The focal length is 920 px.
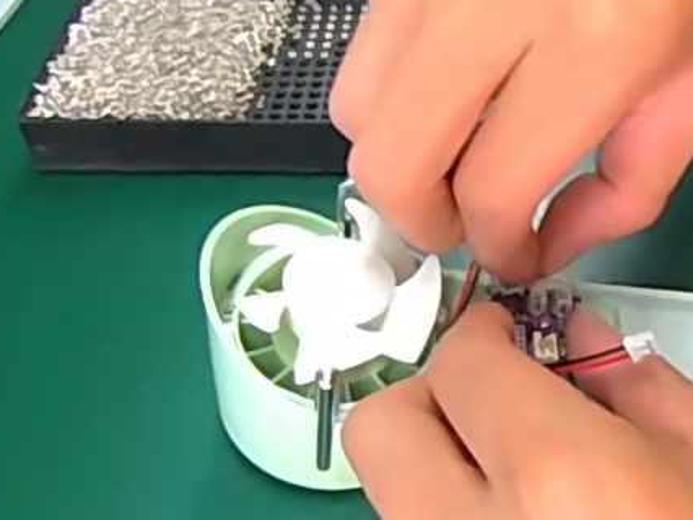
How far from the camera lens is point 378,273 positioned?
224 millimetres

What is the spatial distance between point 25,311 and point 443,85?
44.8cm

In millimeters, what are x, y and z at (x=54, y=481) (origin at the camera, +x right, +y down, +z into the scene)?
(-175, 133, 560)

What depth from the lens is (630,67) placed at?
0.173 m

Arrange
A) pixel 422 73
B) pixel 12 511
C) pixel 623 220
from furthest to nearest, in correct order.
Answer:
pixel 12 511, pixel 623 220, pixel 422 73

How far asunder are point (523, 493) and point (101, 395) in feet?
1.527

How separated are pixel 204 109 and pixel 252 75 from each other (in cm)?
2.5

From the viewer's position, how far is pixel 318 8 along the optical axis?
0.364 metres

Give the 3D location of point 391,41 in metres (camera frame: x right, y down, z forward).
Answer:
(0.010, -0.047, 0.199)

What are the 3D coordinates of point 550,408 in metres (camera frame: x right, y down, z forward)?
(0.036, 0.026, 0.159)

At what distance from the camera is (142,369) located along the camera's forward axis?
0.578 m

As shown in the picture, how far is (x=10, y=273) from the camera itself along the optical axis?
576 millimetres

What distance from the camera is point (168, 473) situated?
56.6 centimetres

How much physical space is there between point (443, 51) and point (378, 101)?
18 mm

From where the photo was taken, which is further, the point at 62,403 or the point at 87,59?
the point at 62,403

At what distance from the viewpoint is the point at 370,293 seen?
0.727 feet

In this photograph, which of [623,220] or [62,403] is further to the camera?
[62,403]

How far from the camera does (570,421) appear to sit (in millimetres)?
155

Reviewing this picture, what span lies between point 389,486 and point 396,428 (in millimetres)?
16

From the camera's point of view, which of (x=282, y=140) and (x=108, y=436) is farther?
(x=108, y=436)

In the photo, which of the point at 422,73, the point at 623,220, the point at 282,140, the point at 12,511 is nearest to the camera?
the point at 422,73

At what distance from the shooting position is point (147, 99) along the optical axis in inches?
12.73

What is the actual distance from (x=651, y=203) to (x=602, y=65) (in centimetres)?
5.7
